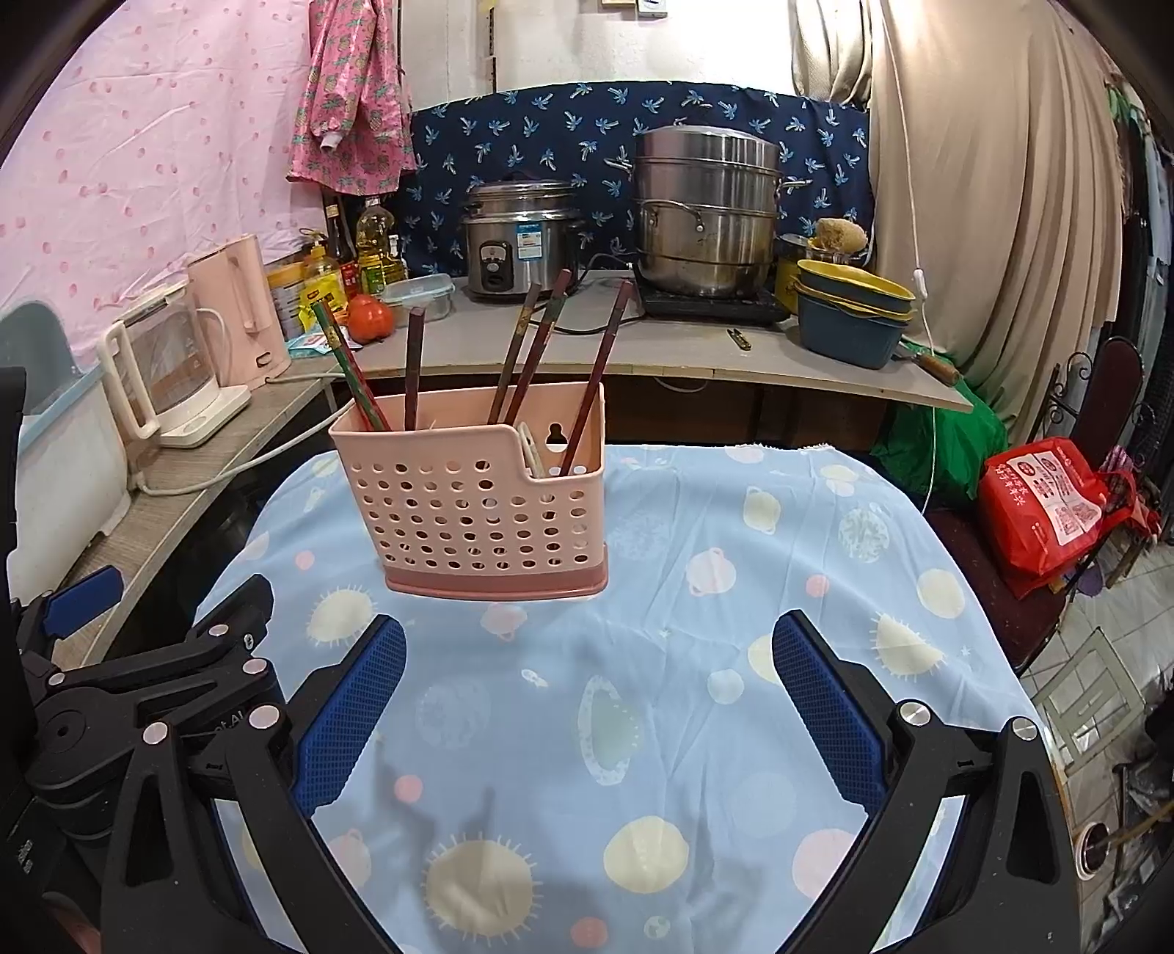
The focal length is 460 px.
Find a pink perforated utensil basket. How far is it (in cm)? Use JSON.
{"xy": [458, 518], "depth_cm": 29.9}
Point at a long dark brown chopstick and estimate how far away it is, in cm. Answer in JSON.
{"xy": [625, 286], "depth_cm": 28.7}
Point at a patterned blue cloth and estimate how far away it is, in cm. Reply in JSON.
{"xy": [564, 130], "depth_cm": 83.9}
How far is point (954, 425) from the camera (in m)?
0.69
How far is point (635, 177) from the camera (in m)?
0.69
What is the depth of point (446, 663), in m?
0.29
